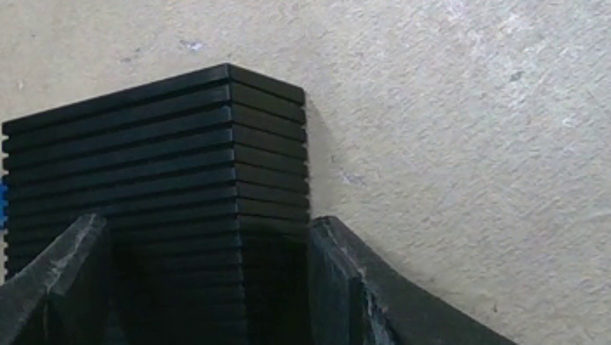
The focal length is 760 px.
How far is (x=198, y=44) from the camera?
179mm

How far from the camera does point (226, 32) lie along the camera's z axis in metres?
0.175

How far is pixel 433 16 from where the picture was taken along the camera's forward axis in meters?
0.151

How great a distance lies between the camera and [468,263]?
142 millimetres

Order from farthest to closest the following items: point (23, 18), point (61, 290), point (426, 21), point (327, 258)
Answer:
point (23, 18) → point (426, 21) → point (327, 258) → point (61, 290)

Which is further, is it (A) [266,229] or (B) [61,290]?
(A) [266,229]

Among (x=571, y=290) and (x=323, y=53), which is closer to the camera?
(x=571, y=290)

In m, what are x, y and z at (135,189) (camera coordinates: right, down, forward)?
(-0.034, 0.003, 0.147)

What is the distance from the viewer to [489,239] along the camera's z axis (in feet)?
0.462

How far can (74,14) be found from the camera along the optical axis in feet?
0.661

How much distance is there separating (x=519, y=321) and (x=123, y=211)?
7.6cm

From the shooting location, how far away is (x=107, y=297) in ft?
0.466

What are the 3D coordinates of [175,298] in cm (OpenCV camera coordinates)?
(-2.5, 2.4, 14.0)

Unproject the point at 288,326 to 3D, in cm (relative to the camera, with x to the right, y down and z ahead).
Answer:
(-0.4, 2.9, 14.2)

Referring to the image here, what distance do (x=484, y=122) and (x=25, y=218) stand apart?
0.319 ft

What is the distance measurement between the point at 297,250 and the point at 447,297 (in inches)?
1.13

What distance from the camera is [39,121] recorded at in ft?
0.527

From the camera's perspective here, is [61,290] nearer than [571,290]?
Yes

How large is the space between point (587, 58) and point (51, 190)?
10.7 cm

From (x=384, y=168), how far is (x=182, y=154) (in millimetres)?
40

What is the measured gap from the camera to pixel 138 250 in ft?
0.476

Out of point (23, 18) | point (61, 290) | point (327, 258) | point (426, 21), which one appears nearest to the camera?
point (61, 290)

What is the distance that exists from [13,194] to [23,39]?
67mm
